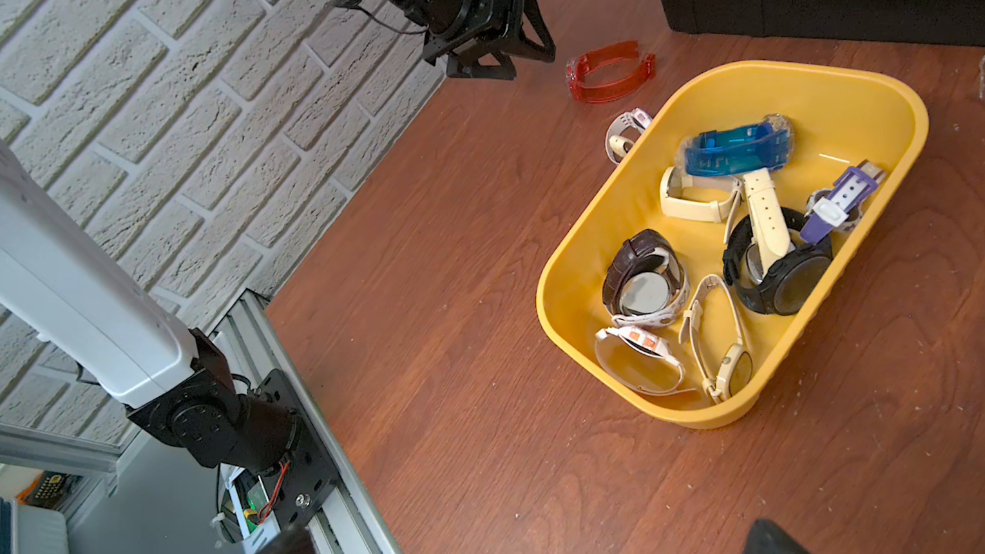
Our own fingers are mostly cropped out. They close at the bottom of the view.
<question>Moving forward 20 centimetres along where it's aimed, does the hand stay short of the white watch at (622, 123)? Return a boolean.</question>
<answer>true</answer>
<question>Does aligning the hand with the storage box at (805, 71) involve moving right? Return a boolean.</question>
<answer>true</answer>
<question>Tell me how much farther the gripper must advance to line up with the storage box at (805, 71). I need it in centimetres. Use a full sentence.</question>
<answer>Counting only the direction the gripper points, the storage box at (805, 71) is ahead of the jaw tips by 26.9 centimetres.</answer>
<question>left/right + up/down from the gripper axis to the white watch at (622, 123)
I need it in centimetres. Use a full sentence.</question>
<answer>Aligning the claw with the white watch at (622, 123) in gripper coordinates takes 8.3 centimetres right and 4.5 centimetres up.</answer>
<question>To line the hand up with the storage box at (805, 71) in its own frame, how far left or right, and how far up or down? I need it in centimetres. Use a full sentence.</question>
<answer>To center the storage box at (805, 71) on the tool axis, the gripper moves 18.2 centimetres right and 8.8 centimetres up.</answer>
